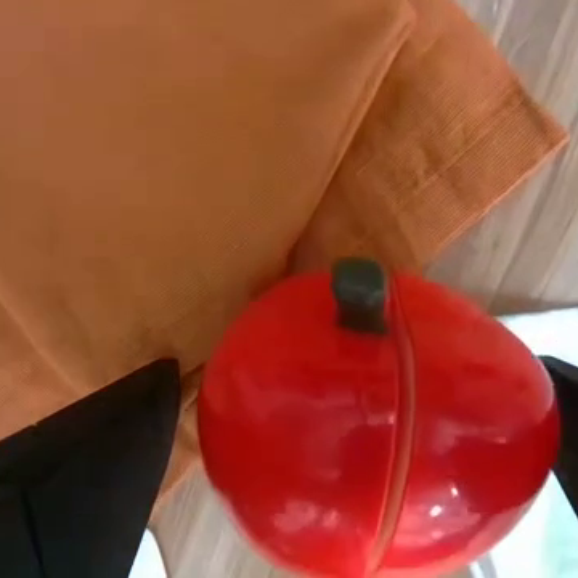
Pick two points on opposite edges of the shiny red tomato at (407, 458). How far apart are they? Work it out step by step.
Real size ≈ 5.4 cm
Endpoints: (231, 326), (506, 532)
Apparent size = √((506 - 231)² + (532 - 326)²) = 344 px
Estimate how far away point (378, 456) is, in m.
0.071
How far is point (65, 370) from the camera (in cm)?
12.4
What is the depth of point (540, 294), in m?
0.119
